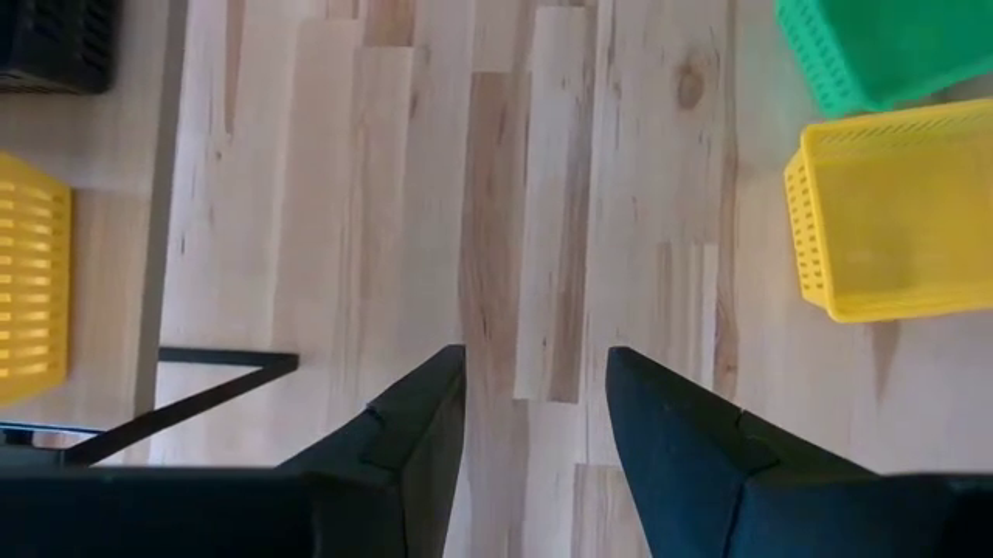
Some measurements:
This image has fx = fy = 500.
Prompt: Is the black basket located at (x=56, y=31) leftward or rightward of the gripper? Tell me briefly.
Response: Left, I think.

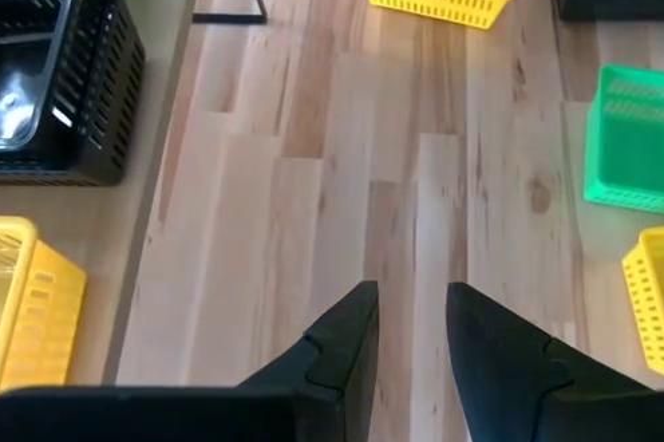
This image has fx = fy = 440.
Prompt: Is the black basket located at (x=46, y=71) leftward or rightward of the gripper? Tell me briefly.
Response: Left, I think.

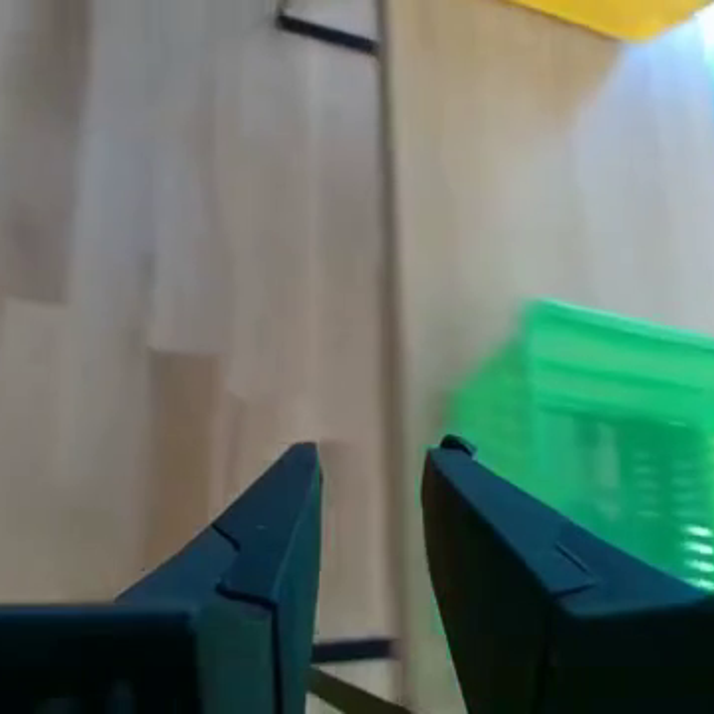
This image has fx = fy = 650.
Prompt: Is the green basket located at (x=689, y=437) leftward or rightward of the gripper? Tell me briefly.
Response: Right, I think.

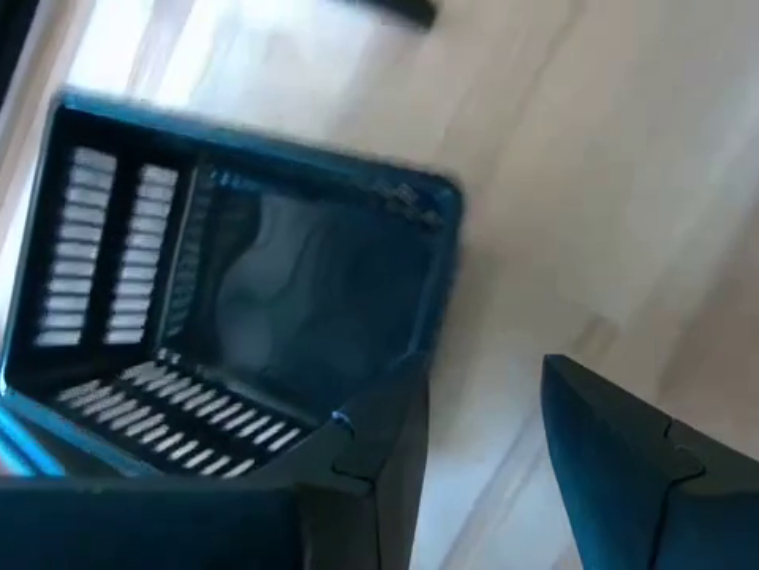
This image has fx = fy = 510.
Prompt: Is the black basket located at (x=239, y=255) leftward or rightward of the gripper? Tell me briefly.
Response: Left, I think.

